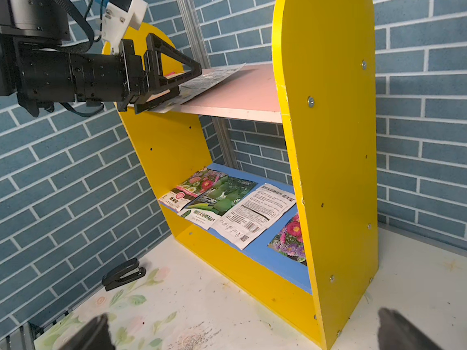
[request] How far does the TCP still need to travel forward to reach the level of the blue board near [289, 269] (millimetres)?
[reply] 273 mm
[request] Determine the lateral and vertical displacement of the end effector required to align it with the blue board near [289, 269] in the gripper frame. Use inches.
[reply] 3.2 in right, 10.0 in down
